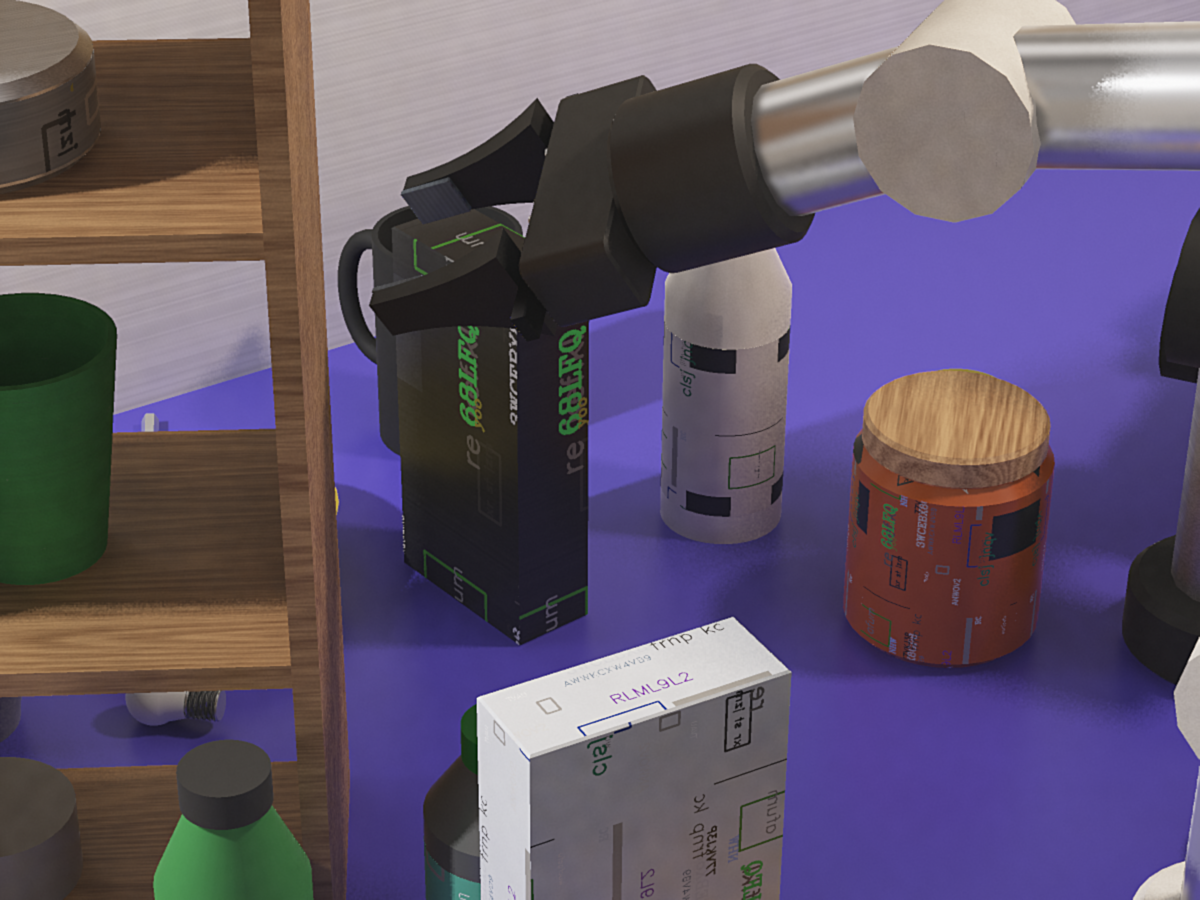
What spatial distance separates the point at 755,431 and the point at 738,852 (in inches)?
14.55

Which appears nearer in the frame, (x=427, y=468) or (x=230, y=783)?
(x=230, y=783)

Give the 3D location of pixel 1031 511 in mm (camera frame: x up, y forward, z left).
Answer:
(-26, 1105, -181)

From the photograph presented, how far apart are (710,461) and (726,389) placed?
0.039 m

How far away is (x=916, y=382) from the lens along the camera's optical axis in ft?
3.738

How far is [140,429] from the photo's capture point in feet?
4.298

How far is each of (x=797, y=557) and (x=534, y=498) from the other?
0.508ft

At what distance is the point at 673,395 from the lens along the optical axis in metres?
1.197

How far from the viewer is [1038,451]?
1.099 metres

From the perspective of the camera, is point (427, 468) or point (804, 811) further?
point (427, 468)

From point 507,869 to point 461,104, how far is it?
622 millimetres

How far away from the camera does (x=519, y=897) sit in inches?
32.46

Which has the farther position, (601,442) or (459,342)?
(601,442)

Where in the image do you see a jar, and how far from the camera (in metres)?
(948, 518), 1.093 metres

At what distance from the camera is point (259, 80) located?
29.52 inches

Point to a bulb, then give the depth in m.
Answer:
(176,706), 1.087 m

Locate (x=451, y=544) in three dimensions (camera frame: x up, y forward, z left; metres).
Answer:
(-0.042, 1.167, 0.066)

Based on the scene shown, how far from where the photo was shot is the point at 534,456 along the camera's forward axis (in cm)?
110.7

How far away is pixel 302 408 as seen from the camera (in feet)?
2.641
